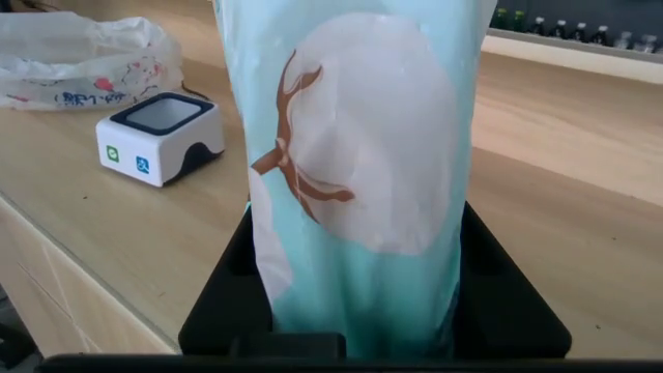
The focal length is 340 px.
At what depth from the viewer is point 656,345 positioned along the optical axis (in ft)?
0.915

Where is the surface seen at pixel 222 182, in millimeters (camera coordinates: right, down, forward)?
(-129, -4, 406)

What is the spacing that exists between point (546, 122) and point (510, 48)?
0.171 m

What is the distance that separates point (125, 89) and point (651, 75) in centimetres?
69.1

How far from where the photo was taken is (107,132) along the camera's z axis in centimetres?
37.5

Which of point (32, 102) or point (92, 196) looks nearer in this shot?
point (92, 196)

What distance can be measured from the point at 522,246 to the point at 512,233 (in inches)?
0.80

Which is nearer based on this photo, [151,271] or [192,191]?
[151,271]

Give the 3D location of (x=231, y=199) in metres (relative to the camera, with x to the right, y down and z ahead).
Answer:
(-0.111, 0.015, 0.379)

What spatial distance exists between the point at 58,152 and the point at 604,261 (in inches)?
25.92

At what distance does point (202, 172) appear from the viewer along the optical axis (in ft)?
1.381

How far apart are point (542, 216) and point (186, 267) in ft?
1.373

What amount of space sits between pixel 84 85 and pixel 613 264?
2.425ft

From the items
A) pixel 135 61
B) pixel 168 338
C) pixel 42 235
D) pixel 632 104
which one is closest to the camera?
pixel 168 338

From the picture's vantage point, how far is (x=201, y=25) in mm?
799

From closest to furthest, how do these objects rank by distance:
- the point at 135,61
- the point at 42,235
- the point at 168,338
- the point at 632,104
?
the point at 168,338 → the point at 42,235 → the point at 632,104 → the point at 135,61

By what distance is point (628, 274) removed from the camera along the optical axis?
0.352 meters

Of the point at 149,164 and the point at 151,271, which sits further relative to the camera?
the point at 149,164

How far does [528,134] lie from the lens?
513 mm

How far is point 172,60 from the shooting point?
0.636 metres

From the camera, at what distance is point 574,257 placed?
0.367 m

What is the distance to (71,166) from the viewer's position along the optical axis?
401 millimetres

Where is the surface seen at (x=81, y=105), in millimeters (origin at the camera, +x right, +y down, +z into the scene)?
(-394, -128, 529)
